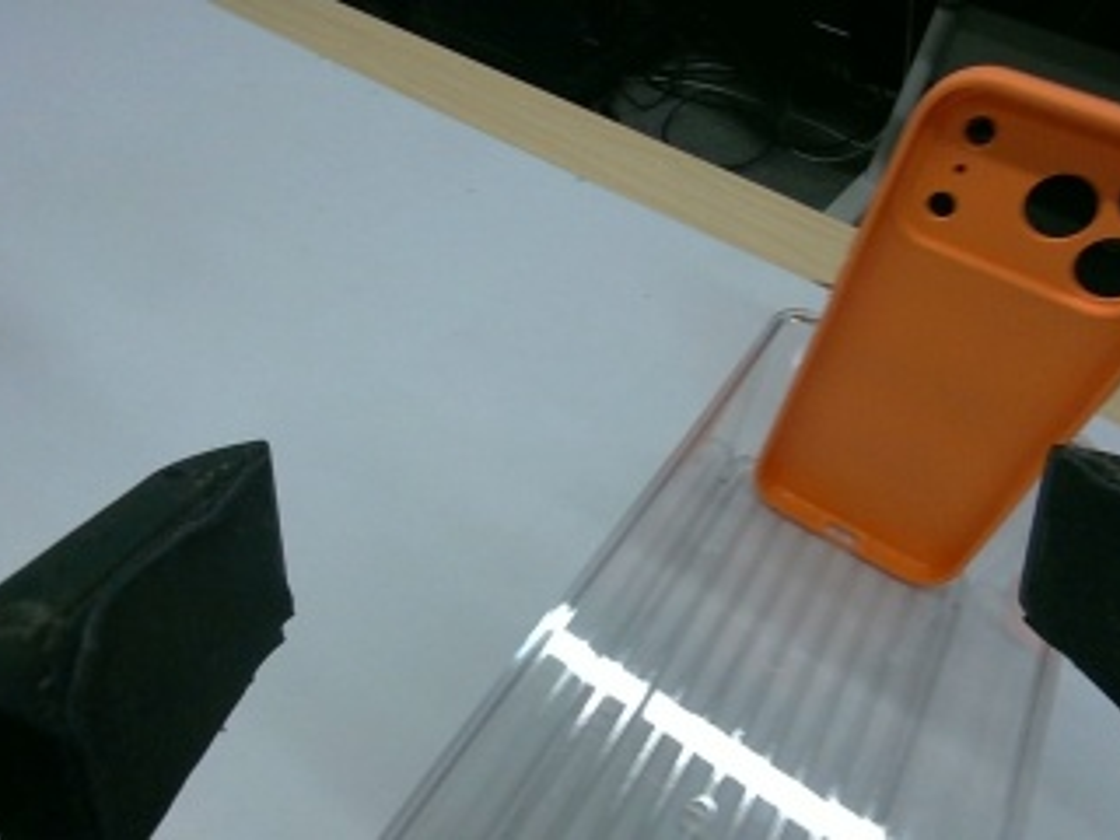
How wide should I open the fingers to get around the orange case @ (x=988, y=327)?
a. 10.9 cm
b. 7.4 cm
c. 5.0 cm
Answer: b.
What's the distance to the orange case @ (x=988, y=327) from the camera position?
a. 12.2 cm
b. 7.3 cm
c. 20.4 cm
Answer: c.
